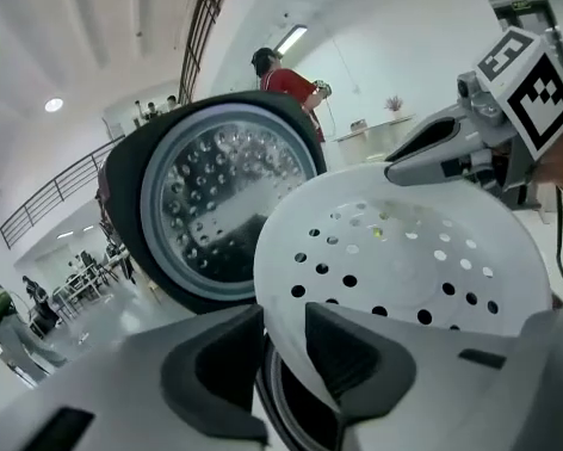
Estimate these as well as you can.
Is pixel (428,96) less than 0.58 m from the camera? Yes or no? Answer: no
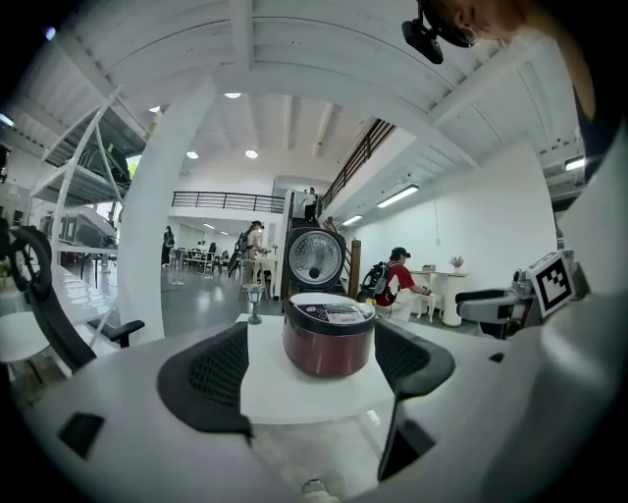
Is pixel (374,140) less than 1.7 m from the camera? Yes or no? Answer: no
